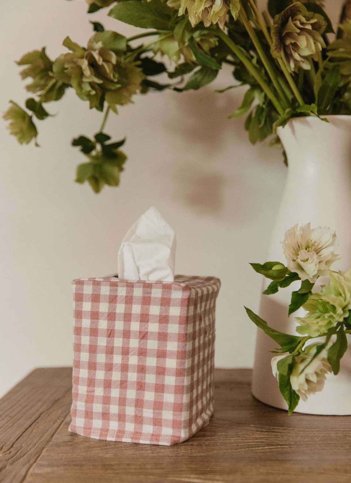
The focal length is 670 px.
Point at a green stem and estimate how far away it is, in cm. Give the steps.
Pixel: (263, 56)
Edges: (240, 9), (287, 107)
Apparent size = √((287 - 240)² + (107 - 9)²) = 109 px
Physical size ≈ 10.1 cm
Distance from the camera = focal length · physical size / apparent size = 670 · 10.1 / 109 = 62.1 cm
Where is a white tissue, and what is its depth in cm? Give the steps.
Pixel: (148, 249)
Edges: (141, 279), (157, 211)
Apparent size = √((157 - 141)² + (279 - 211)²) = 70 px
Physical size ≈ 6.5 cm
Distance from the camera = focal length · physical size / apparent size = 670 · 6.5 / 70 = 62.2 cm
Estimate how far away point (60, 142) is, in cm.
82.8
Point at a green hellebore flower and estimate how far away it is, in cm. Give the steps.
Pixel: (100, 70)
Edges: (60, 55), (139, 86)
Apparent size = √((139 - 60)² + (86 - 55)²) = 85 px
Physical size ≈ 8.5 cm
Distance from the camera = focal length · physical size / apparent size = 670 · 8.5 / 85 = 67.0 cm
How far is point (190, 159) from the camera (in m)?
0.832
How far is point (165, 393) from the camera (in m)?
0.581
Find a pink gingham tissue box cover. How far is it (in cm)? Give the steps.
Pixel: (143, 358)
Edges: (130, 442), (156, 282)
Apparent size = √((156 - 130)² + (442 - 282)²) = 162 px
Physical size ≈ 14.1 cm
Distance from the camera = focal length · physical size / apparent size = 670 · 14.1 / 162 = 58.3 cm
